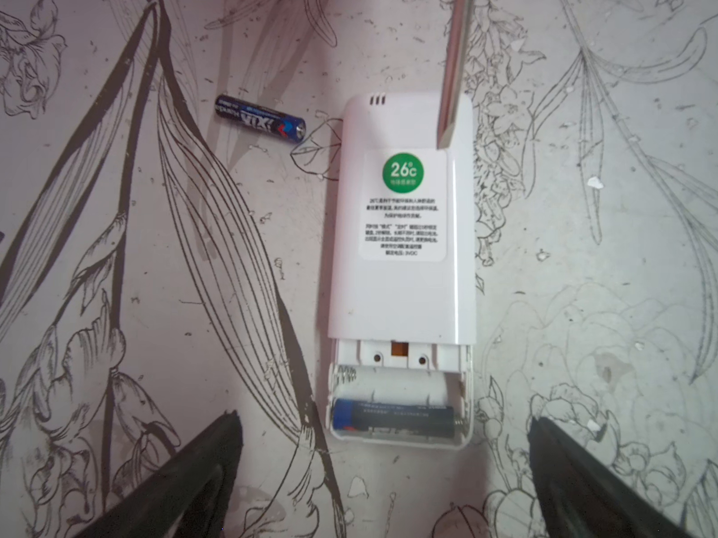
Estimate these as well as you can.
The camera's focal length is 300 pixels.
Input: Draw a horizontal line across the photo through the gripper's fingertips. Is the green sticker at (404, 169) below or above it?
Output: above
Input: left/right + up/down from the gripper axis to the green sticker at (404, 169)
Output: right: 1.0 centimetres, then up: 6.6 centimetres
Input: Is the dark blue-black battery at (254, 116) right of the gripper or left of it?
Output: left
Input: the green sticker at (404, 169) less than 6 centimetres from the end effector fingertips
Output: no
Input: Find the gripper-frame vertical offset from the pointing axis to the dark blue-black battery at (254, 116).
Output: up: 8.2 centimetres
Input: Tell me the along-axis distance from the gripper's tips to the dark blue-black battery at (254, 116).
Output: 8.8 centimetres
